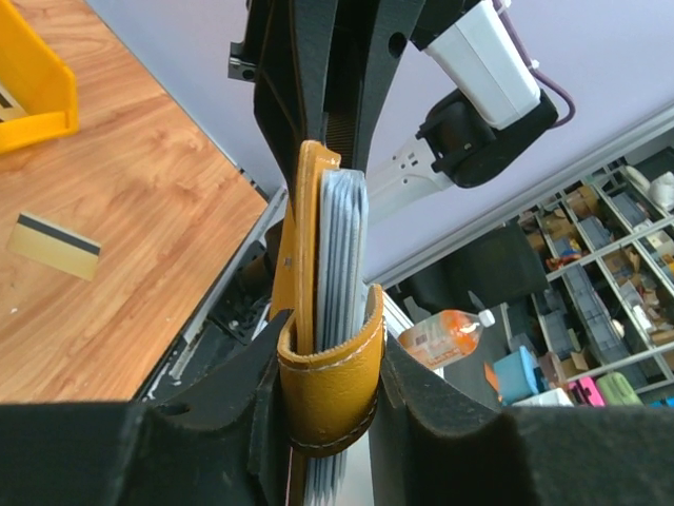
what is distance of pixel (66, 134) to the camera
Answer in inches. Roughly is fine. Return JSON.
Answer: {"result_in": 21}
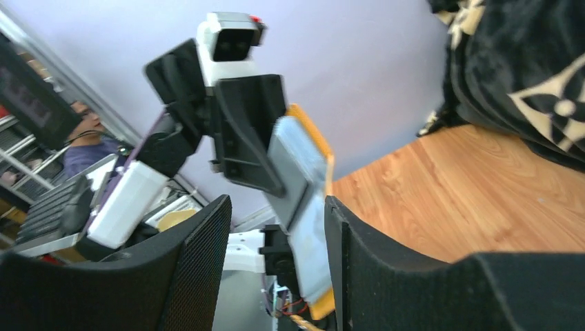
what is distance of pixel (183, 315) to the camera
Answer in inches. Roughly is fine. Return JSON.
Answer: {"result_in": 3}
